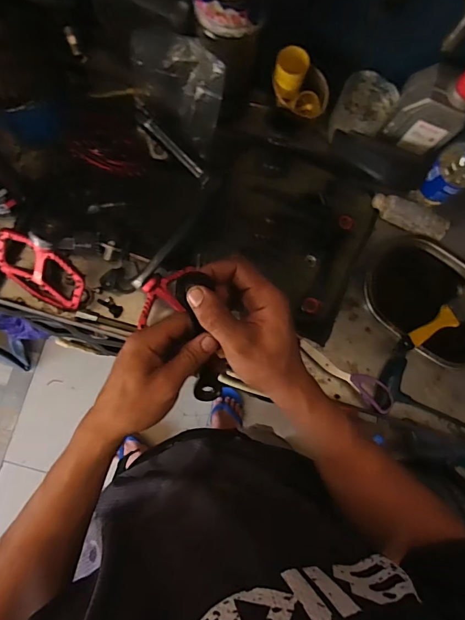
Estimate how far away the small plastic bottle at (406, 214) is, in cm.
60.1
